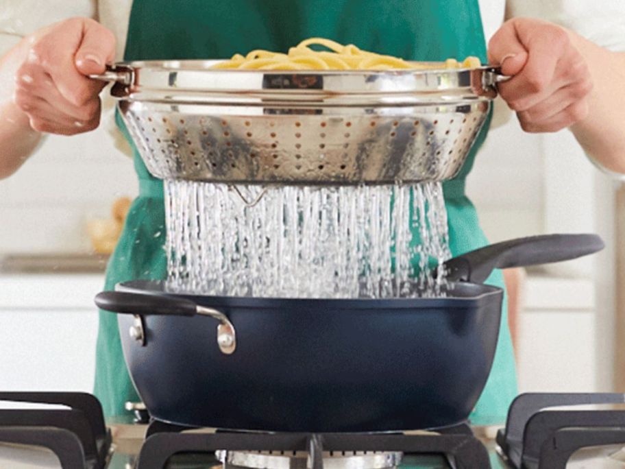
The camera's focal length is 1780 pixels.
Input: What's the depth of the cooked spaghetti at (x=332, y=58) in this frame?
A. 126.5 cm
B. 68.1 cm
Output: A. 126.5 cm
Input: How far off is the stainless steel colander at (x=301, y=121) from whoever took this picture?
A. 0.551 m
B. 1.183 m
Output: B. 1.183 m
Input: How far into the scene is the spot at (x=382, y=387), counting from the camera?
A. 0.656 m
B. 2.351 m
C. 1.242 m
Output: C. 1.242 m
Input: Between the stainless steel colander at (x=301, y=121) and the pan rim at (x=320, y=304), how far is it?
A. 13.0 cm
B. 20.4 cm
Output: A. 13.0 cm
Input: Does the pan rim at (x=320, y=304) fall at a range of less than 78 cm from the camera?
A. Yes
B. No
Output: B. No
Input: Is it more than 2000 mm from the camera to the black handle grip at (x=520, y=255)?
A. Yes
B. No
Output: B. No
